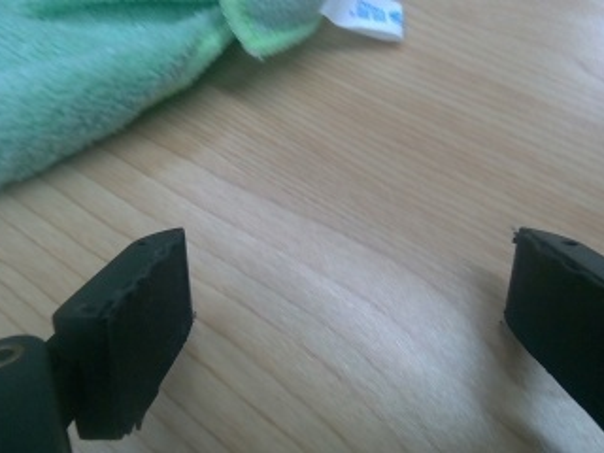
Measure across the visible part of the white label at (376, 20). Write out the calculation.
True span ≈ 2.6 cm
Opposite edges: (331, 20), (402, 20)
Span in pixels = 402 - 331 = 71 px
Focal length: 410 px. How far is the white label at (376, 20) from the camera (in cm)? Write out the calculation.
Depth = focal length * true span / span in pixels = 410 * 2.6 / 71 = 15.0 cm
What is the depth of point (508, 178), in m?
0.118
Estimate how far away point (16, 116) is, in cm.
11.9
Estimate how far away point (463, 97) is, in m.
0.133
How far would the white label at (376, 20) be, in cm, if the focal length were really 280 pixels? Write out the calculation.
Depth = focal length * true span / span in pixels = 280 * 2.6 / 71 = 10.3 cm
